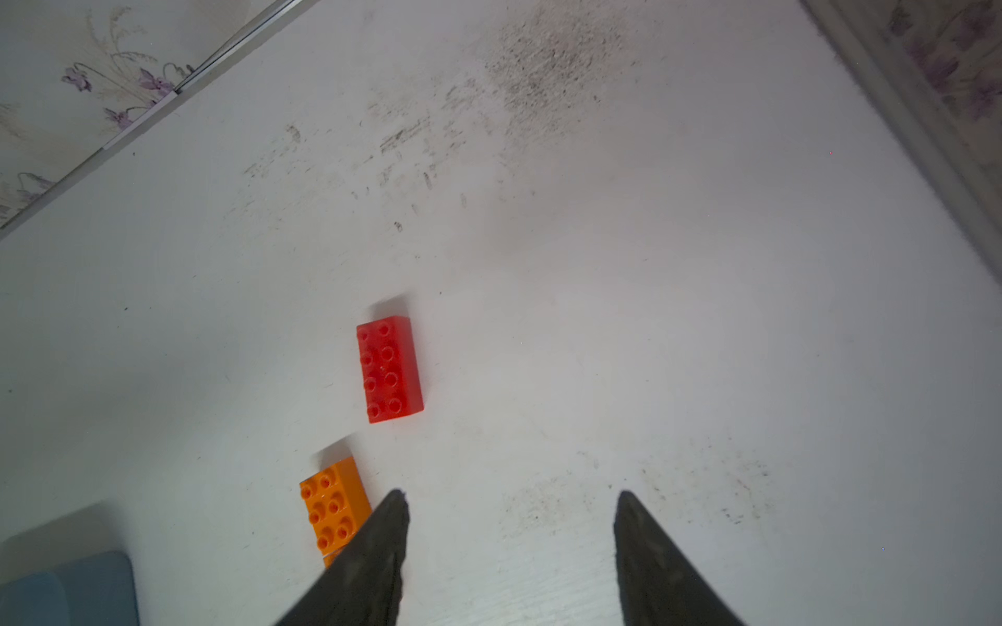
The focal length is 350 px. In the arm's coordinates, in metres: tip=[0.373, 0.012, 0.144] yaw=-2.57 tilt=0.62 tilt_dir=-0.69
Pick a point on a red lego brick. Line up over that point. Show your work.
Red lego brick: pixel (391, 383)
Where the gripper would land: (550, 421)
Offset right in the picture: about -0.105 m
Offset up in the picture: about 0.022 m
Picture right, in the arm's axes = (cos(yaw), sin(yaw)) = (cos(-2.57), sin(-2.57)) = (-0.841, -0.541)
Picture up, in the arm's axes = (-sin(yaw), cos(yaw)) = (0.541, -0.841)
Move = offset right * picture right + offset up * picture up = -0.105 * (-0.841, -0.541) + 0.022 * (0.541, -0.841) = (0.100, 0.038) m
Goal = tip + move = (0.373, 0.012) + (0.100, 0.038) = (0.473, 0.050) m
Length of the move = sqrt(0.100^2 + 0.038^2) = 0.107 m
Lined up already (within 0.02 m)? 0.107 >= 0.02, so no
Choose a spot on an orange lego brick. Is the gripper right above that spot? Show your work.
Orange lego brick: pixel (332, 492)
Where the gripper would land: (550, 421)
Offset right in the picture: about -0.147 m
Offset up in the picture: about -0.048 m
Picture right, in the arm's axes = (cos(yaw), sin(yaw)) = (cos(-2.57), sin(-2.57)) = (-0.841, -0.541)
Picture up, in the arm's axes = (-sin(yaw), cos(yaw)) = (0.541, -0.841)
Move = offset right * picture right + offset up * picture up = -0.147 * (-0.841, -0.541) + (-0.048) * (0.541, -0.841) = (0.098, 0.120) m
Goal = tip + move = (0.373, 0.012) + (0.098, 0.120) = (0.471, 0.132) m
Length of the move = sqrt(0.098^2 + 0.120^2) = 0.155 m
Lined up (within 0.02 m)? 0.155 >= 0.02, so no
